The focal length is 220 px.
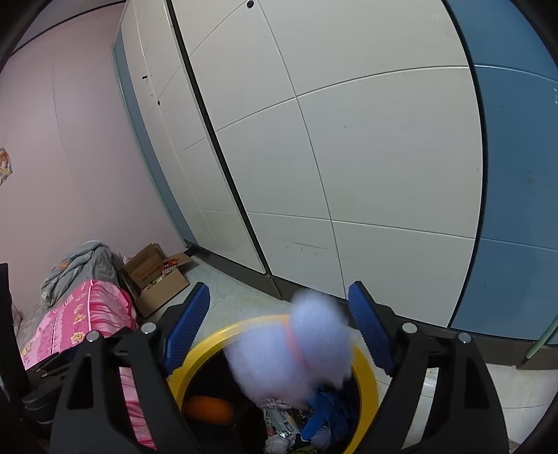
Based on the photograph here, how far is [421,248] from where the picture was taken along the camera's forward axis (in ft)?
1.292

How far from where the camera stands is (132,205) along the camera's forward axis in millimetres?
1387

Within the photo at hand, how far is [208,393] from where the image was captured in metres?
0.252

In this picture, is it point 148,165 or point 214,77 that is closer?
point 214,77

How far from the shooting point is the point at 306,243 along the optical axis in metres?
0.659

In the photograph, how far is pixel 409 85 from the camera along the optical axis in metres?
0.249

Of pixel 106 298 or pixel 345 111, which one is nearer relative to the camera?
pixel 345 111

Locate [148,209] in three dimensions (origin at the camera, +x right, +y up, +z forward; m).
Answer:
(-1.067, 0.144, 1.494)

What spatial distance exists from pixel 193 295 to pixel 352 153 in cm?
40.2

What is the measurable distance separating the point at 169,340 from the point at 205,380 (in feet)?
0.892

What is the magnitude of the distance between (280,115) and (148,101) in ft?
3.082

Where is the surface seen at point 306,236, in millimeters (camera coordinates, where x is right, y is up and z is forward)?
(76, -27, 638)

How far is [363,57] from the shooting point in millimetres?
268

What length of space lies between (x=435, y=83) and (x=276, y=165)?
437mm

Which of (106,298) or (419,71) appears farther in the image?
(106,298)

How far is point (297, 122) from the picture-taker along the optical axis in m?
0.442

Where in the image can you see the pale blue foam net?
[296,353]

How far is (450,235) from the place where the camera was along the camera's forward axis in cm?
33.2
